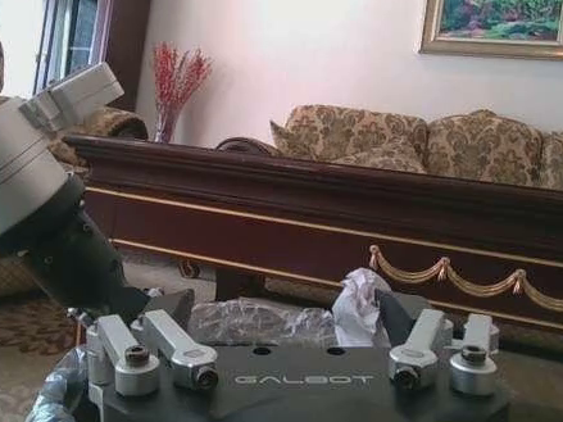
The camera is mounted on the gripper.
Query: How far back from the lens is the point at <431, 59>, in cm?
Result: 284.4 cm
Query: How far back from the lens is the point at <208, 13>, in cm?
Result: 322.8 cm
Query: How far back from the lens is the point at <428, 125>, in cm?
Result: 262.1 cm
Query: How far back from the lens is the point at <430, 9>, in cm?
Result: 283.7 cm
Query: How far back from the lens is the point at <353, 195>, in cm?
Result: 84.1 cm
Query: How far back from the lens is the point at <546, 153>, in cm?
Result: 242.5 cm
